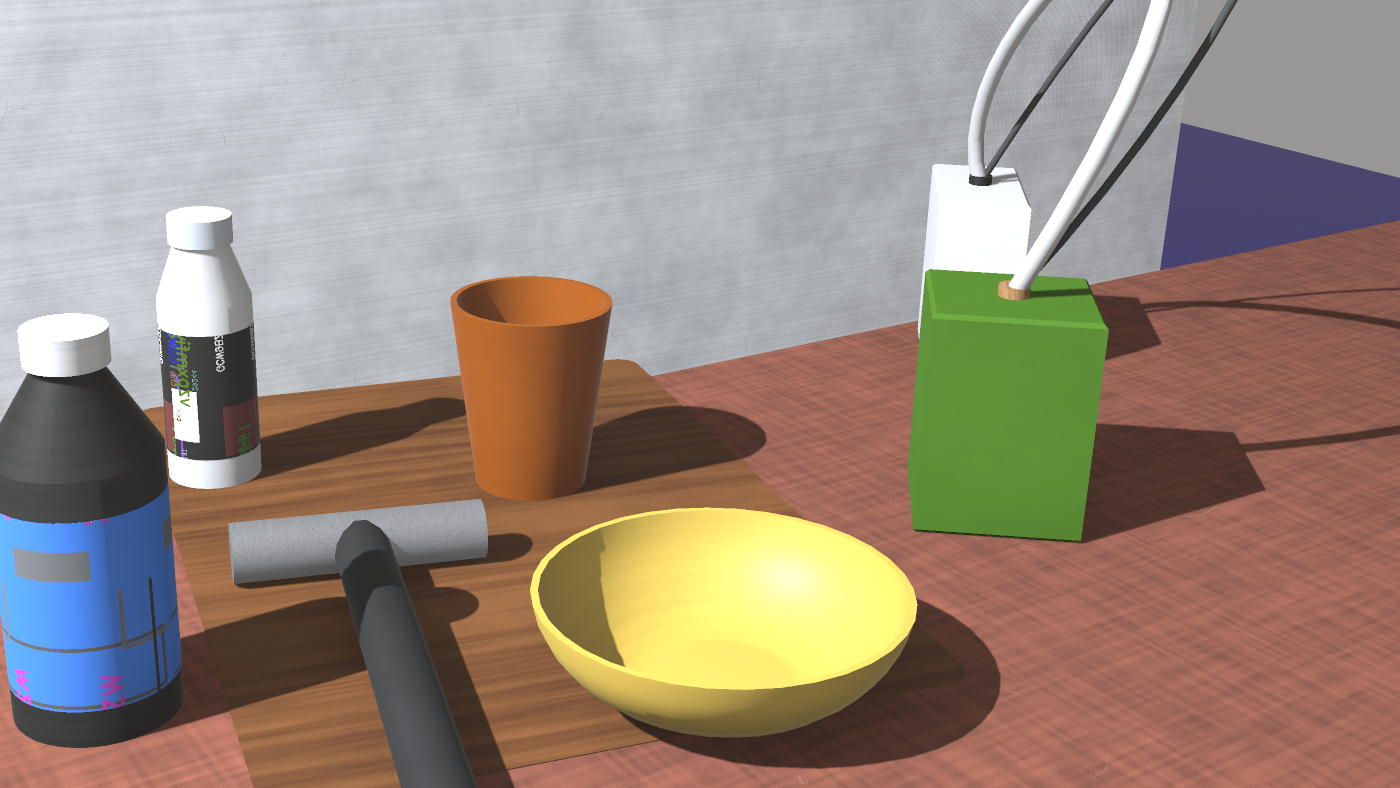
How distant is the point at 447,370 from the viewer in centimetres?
134.9

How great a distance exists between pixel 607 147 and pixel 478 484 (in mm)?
564

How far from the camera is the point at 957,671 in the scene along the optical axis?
709mm

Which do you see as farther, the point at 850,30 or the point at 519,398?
the point at 850,30

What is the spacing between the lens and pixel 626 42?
4.426 feet

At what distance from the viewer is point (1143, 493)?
0.886 metres

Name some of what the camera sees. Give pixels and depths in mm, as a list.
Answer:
- hammer (381,611): 685 mm
- bowl (722,618): 729 mm

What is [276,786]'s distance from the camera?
2.016 feet

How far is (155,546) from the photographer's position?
626 mm

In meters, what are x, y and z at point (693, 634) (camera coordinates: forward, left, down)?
(0.720, 0.003, 0.100)

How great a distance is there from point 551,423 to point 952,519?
19.7 centimetres

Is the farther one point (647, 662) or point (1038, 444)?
point (1038, 444)

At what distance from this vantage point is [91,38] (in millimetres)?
1112

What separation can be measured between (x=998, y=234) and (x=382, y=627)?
46.8cm

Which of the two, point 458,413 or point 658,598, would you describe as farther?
point 458,413

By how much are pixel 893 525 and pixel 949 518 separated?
0.092 ft

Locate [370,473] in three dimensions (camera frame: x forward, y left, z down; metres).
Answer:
(0.869, 0.165, 0.040)

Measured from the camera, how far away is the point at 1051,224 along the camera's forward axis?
795mm
